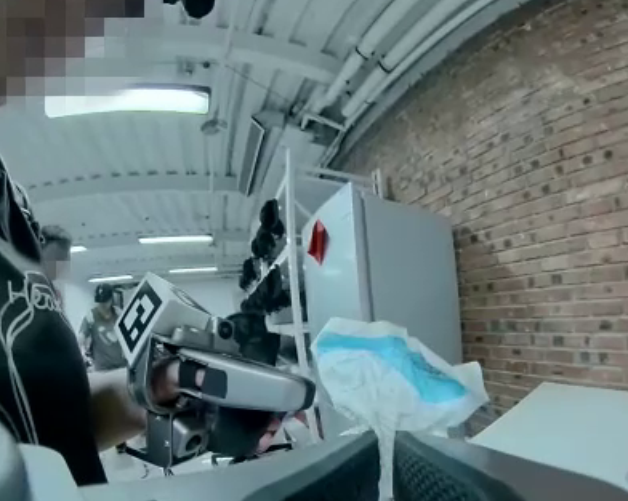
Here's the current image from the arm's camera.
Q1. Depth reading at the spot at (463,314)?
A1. 101.4 centimetres

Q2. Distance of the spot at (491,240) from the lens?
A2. 92.3 centimetres

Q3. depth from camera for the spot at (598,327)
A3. 43.6 centimetres

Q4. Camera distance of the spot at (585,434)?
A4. 22.9 centimetres

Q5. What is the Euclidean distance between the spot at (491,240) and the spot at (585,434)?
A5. 86.9 centimetres

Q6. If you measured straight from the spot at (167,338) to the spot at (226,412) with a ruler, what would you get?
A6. 8.2 centimetres

